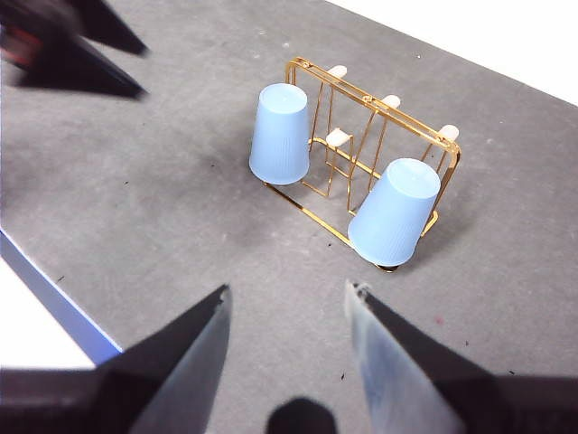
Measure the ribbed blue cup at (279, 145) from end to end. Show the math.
Real size: about 12.1 cm
Edge pixels: (279, 83), (279, 183)
Size in the image = 183 - 83 = 100 px
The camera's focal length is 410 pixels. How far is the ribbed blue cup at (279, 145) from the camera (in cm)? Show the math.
Distance from the camera = focal length * real size / size in the image = 410 * 12.1 / 100 = 49.6 cm
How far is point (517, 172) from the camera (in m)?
0.620
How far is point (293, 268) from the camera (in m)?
0.509
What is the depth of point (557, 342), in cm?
46.7
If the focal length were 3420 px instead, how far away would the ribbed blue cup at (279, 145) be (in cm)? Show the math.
Distance from the camera = focal length * real size / size in the image = 3420 * 12.1 / 100 = 413.8 cm
